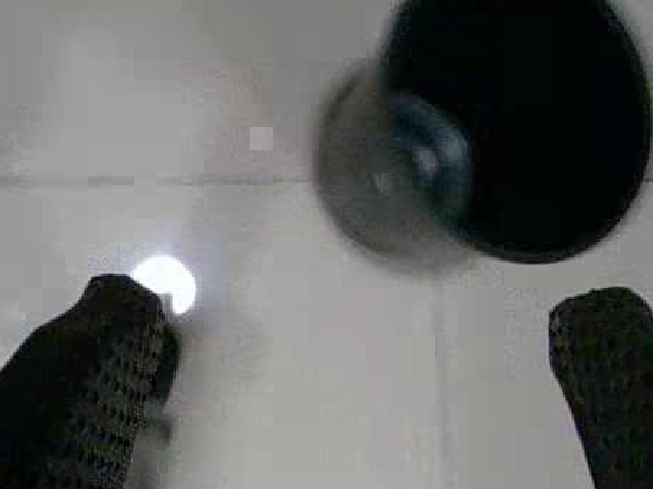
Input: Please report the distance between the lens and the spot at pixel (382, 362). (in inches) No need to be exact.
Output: The spot at pixel (382, 362) appears at a camera distance of 27 in.
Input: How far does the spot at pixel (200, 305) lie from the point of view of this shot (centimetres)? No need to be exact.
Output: From the viewpoint of this photo, the spot at pixel (200, 305) is 63 cm away.
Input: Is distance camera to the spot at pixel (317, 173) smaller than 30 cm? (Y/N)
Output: N
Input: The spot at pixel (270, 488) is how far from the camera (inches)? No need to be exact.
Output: The spot at pixel (270, 488) sits 25 in from the camera.
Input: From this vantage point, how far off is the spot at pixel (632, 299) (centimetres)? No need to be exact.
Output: From the viewpoint of this photo, the spot at pixel (632, 299) is 8 cm away.
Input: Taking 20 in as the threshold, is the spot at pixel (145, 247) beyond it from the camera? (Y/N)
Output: Y
